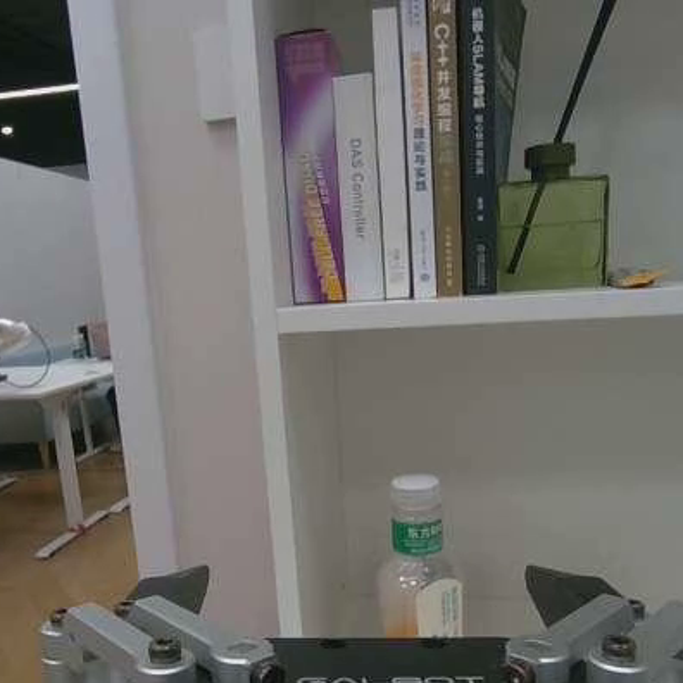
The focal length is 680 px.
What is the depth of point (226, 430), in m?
0.792
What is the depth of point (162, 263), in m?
0.762
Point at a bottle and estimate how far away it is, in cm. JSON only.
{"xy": [418, 582], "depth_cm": 53.6}
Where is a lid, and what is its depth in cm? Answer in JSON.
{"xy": [547, 162], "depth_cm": 55.5}
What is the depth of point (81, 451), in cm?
466.8
